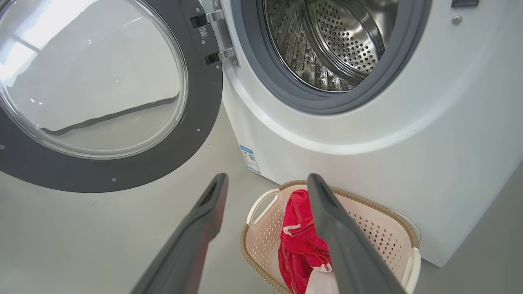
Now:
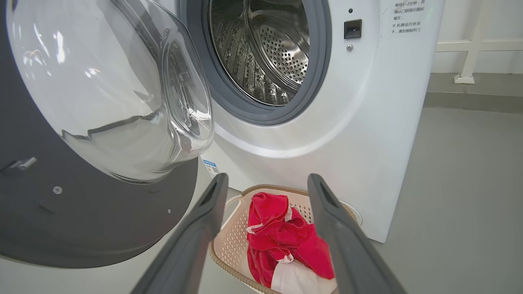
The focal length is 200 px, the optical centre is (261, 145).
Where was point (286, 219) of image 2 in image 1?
hidden
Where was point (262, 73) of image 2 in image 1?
[313, 55]
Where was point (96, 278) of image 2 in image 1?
[130, 246]
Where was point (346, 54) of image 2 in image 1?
[449, 29]
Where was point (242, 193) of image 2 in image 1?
[280, 187]
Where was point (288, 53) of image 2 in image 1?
[347, 32]
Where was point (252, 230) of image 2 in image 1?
[289, 231]
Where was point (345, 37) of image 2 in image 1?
[454, 5]
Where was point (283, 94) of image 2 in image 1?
[335, 79]
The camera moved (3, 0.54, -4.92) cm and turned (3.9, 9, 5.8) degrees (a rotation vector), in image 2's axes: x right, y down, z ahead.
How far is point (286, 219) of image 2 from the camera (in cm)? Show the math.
In image 1: hidden, so can't triangulate
Depth ≈ 46.4 cm
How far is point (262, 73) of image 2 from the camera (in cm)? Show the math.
In image 1: (313, 55)
Lens distortion: small
With the camera's turn undone = (313, 55) rotated by (-3.9, -9, -5.8) degrees = (271, 70)
Parallax in x = 271 - 262 = 9 px, too small to triangulate
Depth ≈ 69.5 cm
